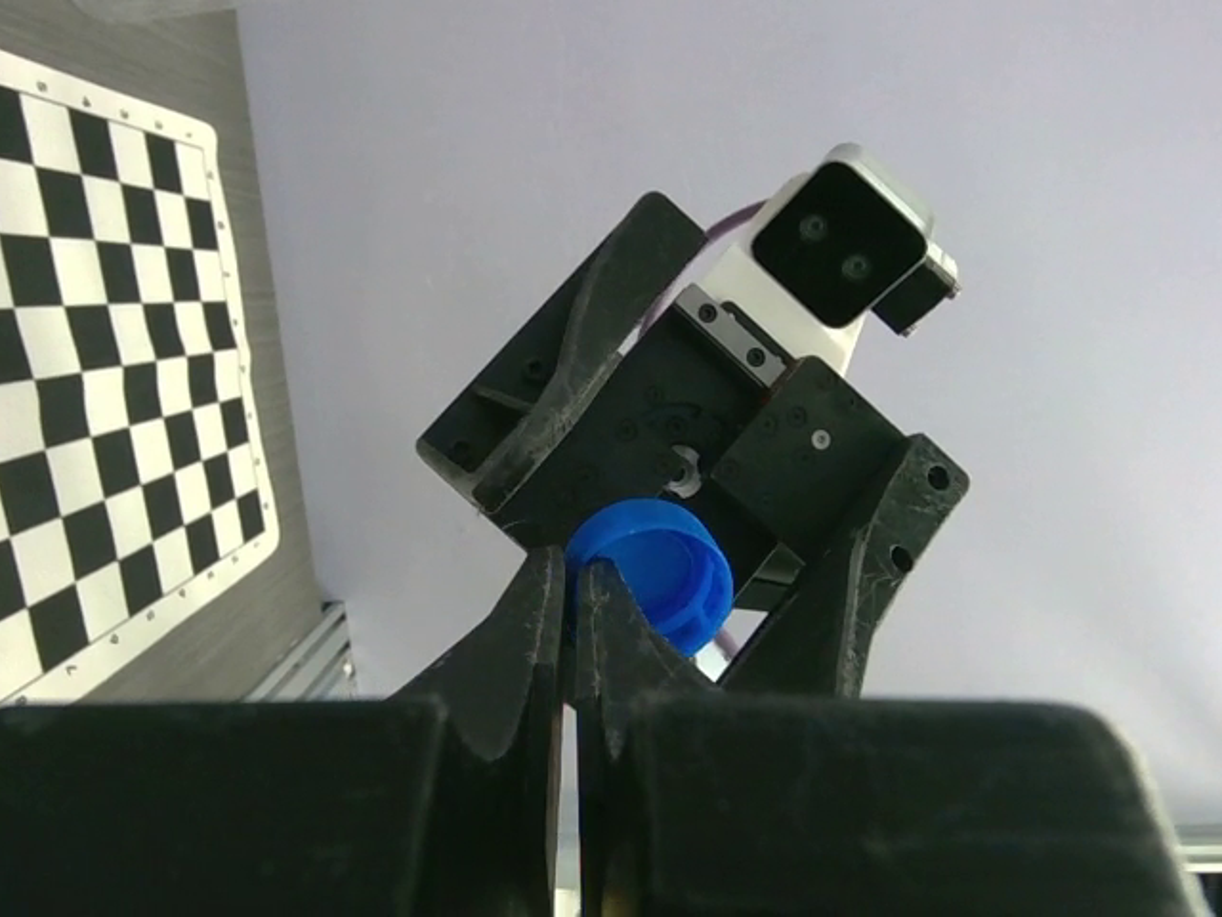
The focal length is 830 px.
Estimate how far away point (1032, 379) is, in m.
0.720
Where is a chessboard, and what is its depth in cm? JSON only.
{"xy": [20, 191], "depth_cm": 42.6}
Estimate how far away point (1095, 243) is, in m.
0.695
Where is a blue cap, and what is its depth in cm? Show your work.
Pixel: (648, 535)
Edges: (595, 514), (728, 614)
Size in pixels = sqrt((728 - 595)^2 + (614 - 514)^2) = 166 px
True size ≈ 3.0 cm
Distance = focal length * true size / size in pixels = 830 * 3.0 / 166 = 15.0 cm
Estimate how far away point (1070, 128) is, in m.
0.679
